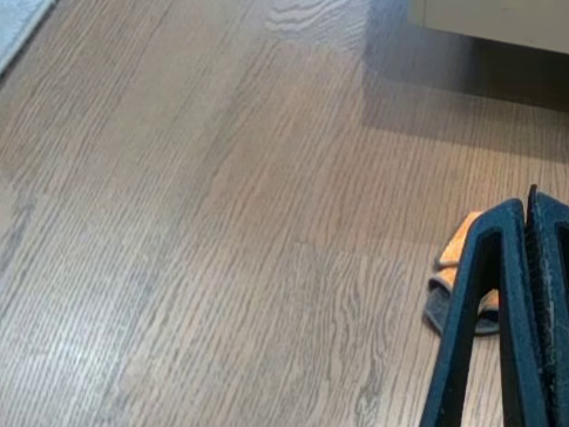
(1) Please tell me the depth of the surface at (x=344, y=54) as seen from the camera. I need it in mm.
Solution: About 1020 mm from the camera.
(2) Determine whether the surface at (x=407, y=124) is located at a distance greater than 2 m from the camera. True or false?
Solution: false
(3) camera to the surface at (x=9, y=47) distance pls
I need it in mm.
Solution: Around 1037 mm.
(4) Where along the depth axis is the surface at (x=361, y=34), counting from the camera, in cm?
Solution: Roughly 104.1 cm.
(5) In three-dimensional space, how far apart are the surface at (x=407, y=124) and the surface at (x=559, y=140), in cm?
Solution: roughly 19.5 cm
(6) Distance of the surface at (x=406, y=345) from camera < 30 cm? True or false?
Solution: false
